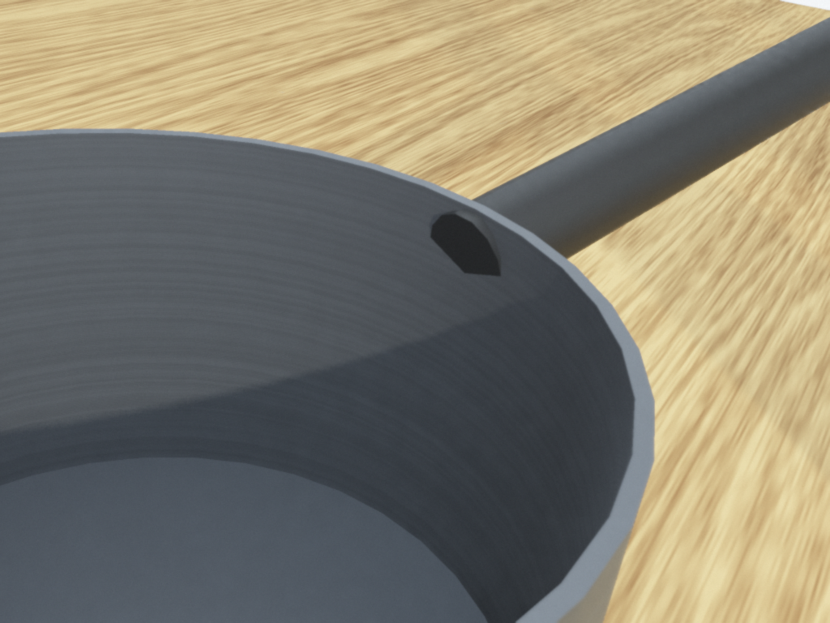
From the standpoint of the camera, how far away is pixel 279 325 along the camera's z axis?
24.2 centimetres

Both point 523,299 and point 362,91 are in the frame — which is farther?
point 362,91

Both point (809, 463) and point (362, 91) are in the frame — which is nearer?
point (809, 463)

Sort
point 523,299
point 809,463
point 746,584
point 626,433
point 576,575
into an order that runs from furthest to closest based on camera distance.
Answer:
point 809,463 → point 746,584 → point 523,299 → point 626,433 → point 576,575

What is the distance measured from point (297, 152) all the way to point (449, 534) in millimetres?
98

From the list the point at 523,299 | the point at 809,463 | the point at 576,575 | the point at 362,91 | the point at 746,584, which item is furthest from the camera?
the point at 362,91

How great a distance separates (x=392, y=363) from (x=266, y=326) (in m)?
0.04

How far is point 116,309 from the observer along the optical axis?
0.24 m

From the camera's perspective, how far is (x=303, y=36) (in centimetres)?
68.3

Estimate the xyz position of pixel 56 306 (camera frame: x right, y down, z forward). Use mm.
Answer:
(-87, -1, 233)

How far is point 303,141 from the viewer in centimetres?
49.8

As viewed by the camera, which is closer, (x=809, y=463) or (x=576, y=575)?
(x=576, y=575)

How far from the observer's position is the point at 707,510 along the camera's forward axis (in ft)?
0.89

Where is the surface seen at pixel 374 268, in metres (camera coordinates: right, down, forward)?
(-0.010, -0.010, 0.224)

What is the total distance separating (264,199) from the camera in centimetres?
22.7

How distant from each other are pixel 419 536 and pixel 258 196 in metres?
0.09

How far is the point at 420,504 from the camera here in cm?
24.0

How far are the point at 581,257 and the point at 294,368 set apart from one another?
19.6cm

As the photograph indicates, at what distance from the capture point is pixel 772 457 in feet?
0.98

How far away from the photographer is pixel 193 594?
221mm

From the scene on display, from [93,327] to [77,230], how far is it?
0.03 meters

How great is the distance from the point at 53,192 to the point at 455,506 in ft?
0.39

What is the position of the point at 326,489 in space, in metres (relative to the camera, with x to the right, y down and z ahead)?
(-0.024, 0.048, 0.257)
